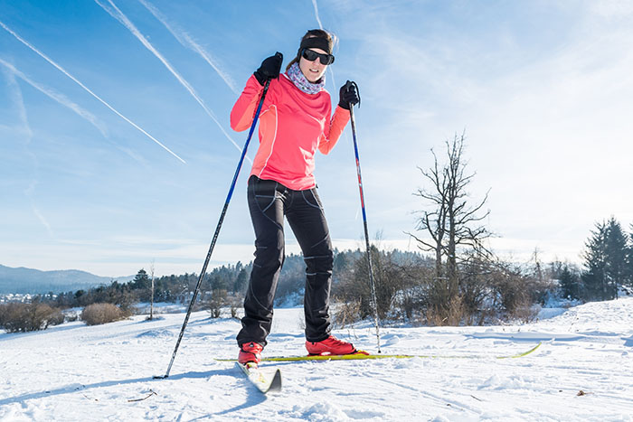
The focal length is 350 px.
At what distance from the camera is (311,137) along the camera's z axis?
92.0 inches

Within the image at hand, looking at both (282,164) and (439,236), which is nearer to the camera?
(282,164)

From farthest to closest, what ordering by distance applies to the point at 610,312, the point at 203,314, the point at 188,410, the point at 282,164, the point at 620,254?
the point at 620,254
the point at 203,314
the point at 610,312
the point at 282,164
the point at 188,410

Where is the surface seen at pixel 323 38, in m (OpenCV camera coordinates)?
(0.05, -1.15, 2.31)

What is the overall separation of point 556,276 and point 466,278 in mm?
50281

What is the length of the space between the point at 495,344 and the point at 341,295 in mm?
12398

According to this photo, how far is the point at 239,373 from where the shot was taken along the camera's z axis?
1694 mm

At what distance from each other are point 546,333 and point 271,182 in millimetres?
3099

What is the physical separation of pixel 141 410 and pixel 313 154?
68.0 inches

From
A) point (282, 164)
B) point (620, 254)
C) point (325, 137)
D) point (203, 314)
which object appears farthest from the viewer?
point (620, 254)

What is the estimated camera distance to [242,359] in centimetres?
178

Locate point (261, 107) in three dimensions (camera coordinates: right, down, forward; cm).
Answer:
(-35, -66, 222)

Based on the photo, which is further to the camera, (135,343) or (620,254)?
(620,254)

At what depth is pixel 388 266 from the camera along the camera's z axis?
1421cm

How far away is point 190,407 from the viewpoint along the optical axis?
1.17 meters

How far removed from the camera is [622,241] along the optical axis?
3597cm

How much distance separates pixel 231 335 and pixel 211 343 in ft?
4.15

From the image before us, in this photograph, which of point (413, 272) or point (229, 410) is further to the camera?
point (413, 272)

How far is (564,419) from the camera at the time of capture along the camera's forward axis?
39.0 inches

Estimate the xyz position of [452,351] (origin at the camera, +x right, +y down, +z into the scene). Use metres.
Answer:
(0.89, 0.93, 2.28)

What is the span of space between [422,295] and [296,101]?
10814 millimetres

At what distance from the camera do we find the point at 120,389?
1.38 m

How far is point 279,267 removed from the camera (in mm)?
2029
